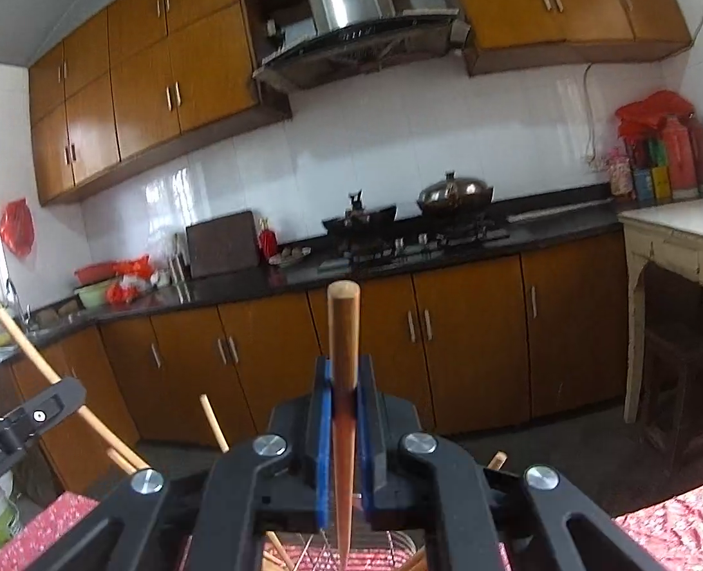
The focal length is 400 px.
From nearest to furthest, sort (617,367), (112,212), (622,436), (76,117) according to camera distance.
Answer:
(622,436) < (617,367) < (76,117) < (112,212)

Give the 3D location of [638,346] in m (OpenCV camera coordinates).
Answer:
(1.027, 0.226, 1.131)

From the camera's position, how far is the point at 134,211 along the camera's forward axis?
2.15 metres

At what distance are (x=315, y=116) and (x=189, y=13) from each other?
82.9 centimetres

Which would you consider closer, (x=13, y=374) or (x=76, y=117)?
(x=13, y=374)

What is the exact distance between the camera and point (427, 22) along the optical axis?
1.22 metres

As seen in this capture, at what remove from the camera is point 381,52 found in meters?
1.46

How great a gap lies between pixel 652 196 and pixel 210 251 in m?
2.21

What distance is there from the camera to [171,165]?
2.03 meters

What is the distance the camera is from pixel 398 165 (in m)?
1.80

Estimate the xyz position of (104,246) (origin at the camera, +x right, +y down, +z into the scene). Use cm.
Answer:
(-163.9, -24.4, 225.6)

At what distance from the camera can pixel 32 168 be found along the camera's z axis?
179.1 centimetres

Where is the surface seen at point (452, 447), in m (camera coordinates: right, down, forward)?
(0.022, 0.035, 0.078)

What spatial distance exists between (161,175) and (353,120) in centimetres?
115.6

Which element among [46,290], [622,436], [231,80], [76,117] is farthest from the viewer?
[46,290]

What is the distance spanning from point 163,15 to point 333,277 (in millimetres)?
1537

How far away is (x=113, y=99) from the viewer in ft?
5.21

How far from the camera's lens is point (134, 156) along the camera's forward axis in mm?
1650

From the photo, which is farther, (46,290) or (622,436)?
(46,290)

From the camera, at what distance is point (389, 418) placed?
0.308 ft

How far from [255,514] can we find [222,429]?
71.18 inches

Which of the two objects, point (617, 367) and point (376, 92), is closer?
point (617, 367)

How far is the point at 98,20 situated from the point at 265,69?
123.7 cm
